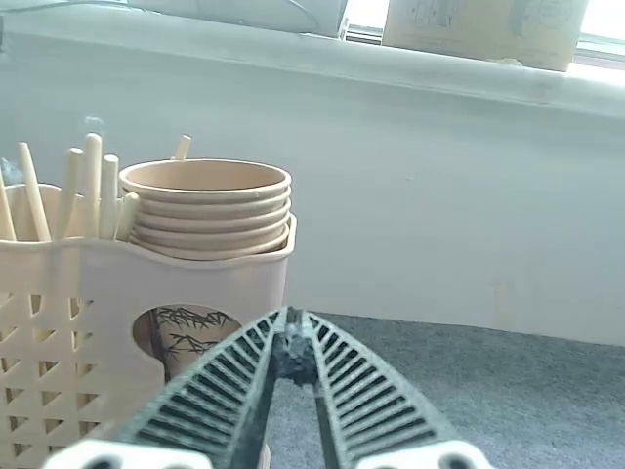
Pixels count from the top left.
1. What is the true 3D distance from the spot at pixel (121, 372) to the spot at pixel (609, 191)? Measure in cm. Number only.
45.7
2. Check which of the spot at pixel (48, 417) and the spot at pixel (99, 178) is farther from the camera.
spot at pixel (48, 417)
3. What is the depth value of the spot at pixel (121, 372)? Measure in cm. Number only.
19.2
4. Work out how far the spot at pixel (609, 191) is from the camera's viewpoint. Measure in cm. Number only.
43.8
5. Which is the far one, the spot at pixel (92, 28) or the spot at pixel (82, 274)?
spot at pixel (92, 28)
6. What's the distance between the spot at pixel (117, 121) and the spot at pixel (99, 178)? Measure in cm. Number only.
30.8
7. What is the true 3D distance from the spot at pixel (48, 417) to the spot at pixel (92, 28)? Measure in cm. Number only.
33.7
